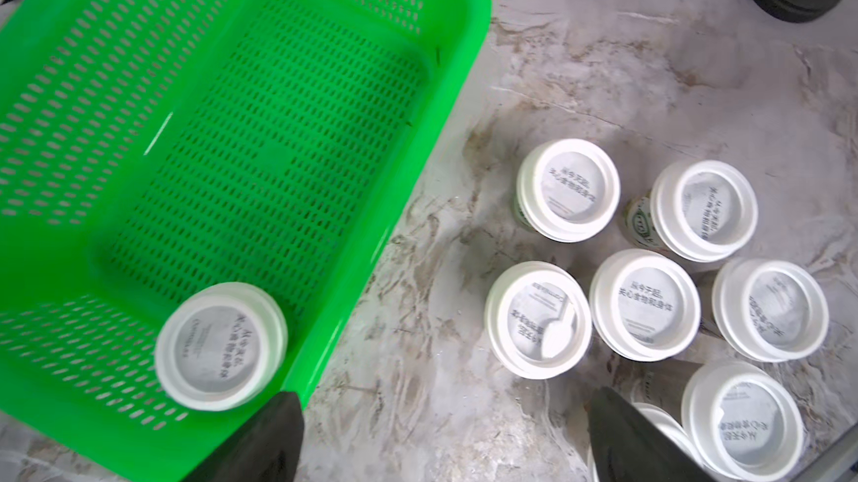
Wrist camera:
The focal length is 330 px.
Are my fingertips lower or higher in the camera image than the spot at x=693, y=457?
higher
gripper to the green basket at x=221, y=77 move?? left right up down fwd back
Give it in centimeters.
left by 20.3 centimeters; up by 5.9 centimeters; forward by 26.2 centimeters
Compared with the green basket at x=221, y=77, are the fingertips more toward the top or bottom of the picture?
bottom
